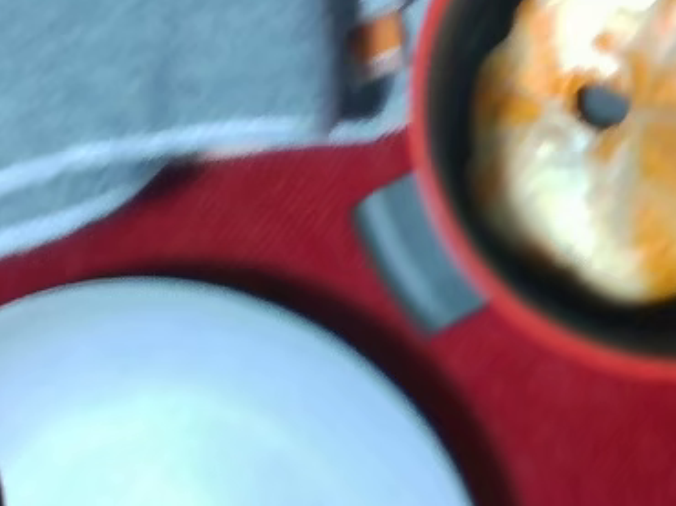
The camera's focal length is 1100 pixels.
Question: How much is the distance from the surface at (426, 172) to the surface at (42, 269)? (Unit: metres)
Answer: That's roughly 0.154 m.

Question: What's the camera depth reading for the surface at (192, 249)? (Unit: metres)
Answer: Around 0.374 m.

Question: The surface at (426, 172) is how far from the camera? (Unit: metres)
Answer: Close to 0.291 m.

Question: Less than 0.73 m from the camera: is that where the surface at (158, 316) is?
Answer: Yes.

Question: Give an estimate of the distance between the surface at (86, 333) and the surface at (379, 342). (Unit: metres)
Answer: Just about 0.094 m.

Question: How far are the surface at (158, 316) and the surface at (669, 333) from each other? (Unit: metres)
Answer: Approximately 0.160 m.

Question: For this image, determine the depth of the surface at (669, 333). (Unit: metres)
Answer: Depth: 0.325 m.

